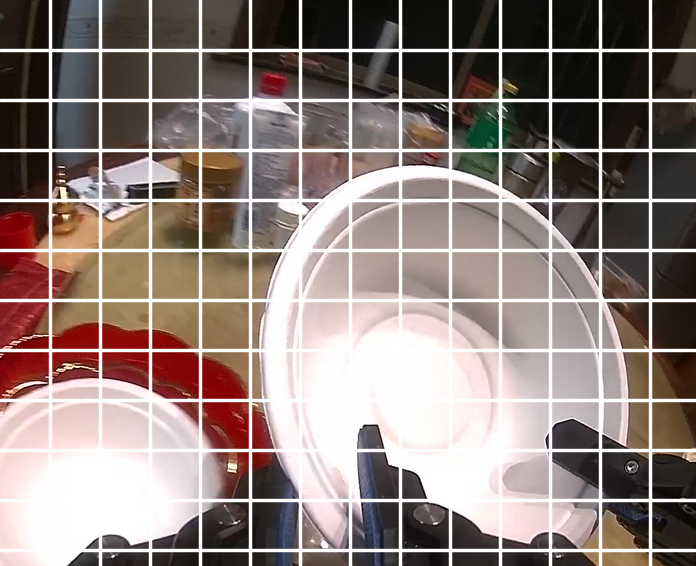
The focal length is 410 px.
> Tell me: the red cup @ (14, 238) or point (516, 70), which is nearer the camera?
the red cup @ (14, 238)
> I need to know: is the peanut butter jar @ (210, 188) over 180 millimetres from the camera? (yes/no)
yes
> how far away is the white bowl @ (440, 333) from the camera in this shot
~167 millimetres
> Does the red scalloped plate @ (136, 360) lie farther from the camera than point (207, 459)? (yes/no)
yes
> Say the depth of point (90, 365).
~211 millimetres
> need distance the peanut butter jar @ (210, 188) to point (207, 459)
~310 millimetres
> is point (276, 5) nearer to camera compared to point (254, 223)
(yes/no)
no
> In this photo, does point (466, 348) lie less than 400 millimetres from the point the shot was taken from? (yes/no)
yes
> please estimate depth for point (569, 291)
~161 millimetres
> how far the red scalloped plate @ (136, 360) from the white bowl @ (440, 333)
~182 millimetres
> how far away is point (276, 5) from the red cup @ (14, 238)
~1493 millimetres
